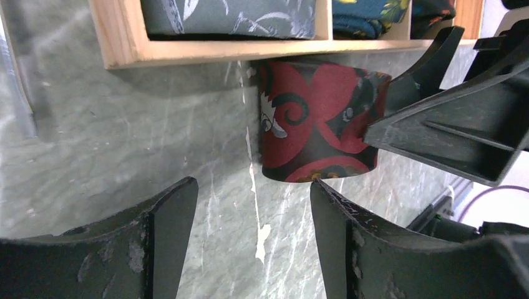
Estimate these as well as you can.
1. Is the wooden tray located at (x=129, y=51) less than 7 inches away from the gripper tips or not?
Yes
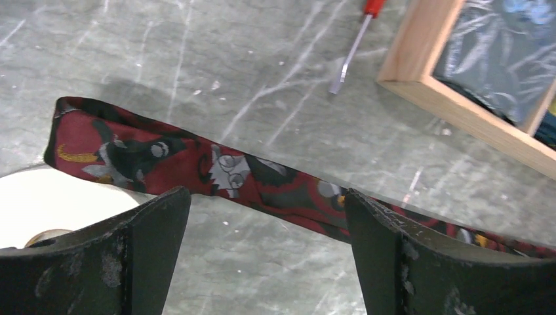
2. Is the wooden tray located at (x=406, y=78) less than 2 inches away from the gripper tips or not?
No
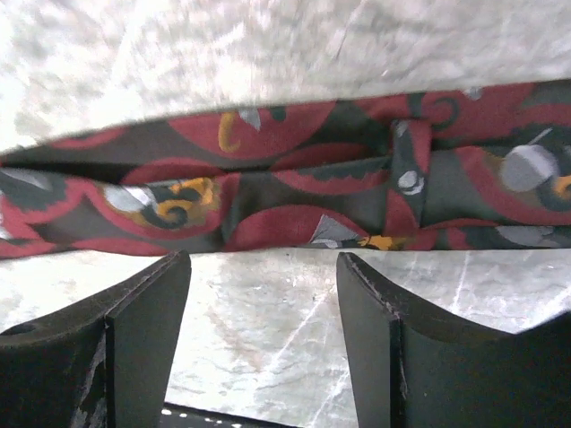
3. Is the overlapping fabric located at (x=504, y=167) less than 3 inches away from the gripper tips or not?
No
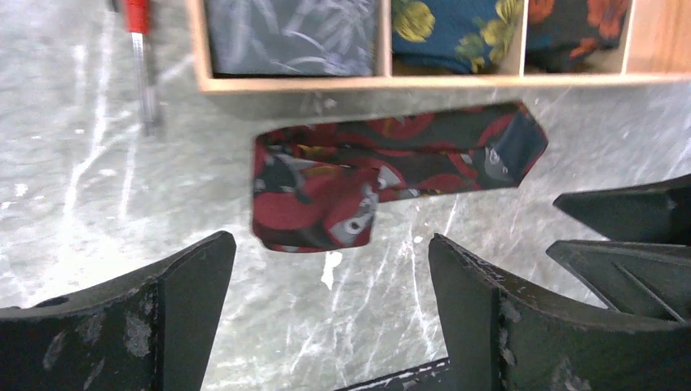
4. Is the screwdriver located at (x=147, y=105) less than 20 inches away from the gripper tips or not?
Yes
